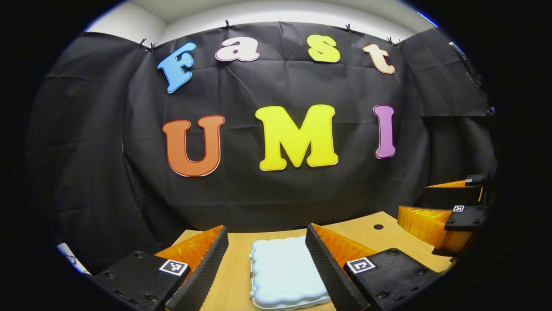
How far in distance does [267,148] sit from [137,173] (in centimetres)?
65.3

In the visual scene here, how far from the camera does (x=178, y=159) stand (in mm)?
607

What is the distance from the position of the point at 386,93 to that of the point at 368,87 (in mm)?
125

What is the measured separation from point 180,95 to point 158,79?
233mm

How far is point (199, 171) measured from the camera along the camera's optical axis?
0.615 meters

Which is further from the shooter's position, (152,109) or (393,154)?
(393,154)

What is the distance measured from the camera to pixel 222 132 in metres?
0.622

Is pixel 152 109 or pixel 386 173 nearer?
pixel 152 109

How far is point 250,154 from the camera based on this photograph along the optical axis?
0.628 meters

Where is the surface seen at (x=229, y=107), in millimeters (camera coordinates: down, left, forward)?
(-231, 194, 624)

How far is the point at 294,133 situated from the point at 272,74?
1.072ft

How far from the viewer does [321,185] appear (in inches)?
25.55

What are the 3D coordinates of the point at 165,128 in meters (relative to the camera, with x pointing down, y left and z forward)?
(-0.149, 0.515, 0.601)

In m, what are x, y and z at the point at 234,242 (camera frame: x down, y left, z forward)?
(0.420, 0.176, 0.570)

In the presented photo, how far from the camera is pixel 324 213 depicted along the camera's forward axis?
67.4 centimetres

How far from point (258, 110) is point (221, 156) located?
26.7 cm

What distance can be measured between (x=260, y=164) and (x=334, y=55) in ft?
2.470

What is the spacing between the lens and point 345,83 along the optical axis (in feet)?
2.169

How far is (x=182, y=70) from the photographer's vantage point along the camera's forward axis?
0.592m

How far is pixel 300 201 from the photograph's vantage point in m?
0.647
